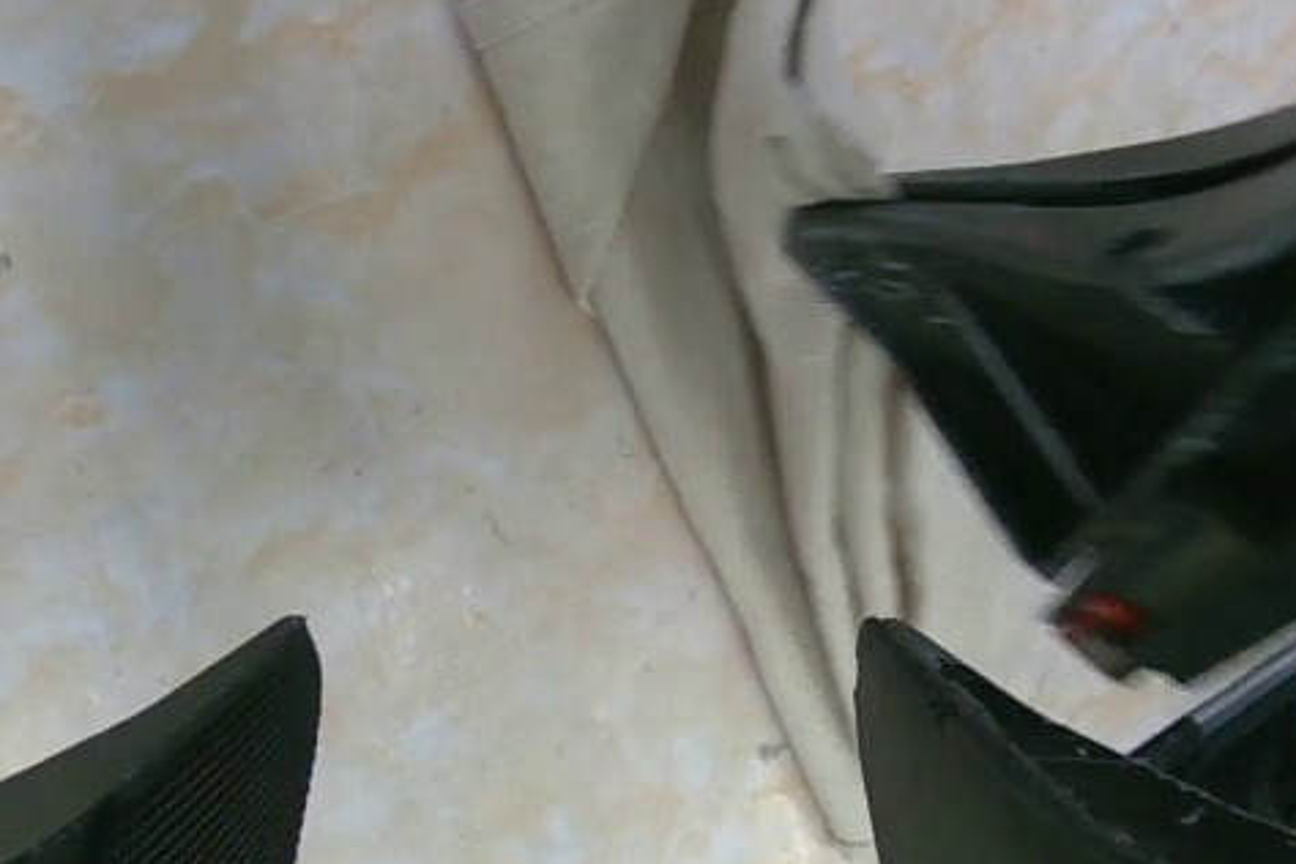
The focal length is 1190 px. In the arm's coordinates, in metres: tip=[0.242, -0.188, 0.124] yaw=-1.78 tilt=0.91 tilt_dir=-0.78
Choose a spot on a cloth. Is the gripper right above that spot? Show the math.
Cloth: at (660, 58)
Going straight down, the gripper lands at: (275, 528)
Error right in the image ≈ 0.088 m
Error up in the image ≈ 0.100 m
Image right, in the arm's axes = (cos(yaw), sin(yaw)) = (cos(-1.78), sin(-1.78)) = (-0.208, -0.978)
Image up, in the arm's axes = (-sin(yaw), cos(yaw)) = (0.978, -0.208)
Move = error right × image right + error up × image up = 0.088 × (-0.208, -0.978) + 0.100 × (0.978, -0.208) = (0.079, -0.107) m
Target = tip + move = (0.242, -0.188) + (0.079, -0.107) = (0.321, -0.295) m
Length of the move = √(0.079² + (-0.107)²) = 0.133 m
Lined up (within 0.02 m)? 0.133 ≥ 0.02, so no
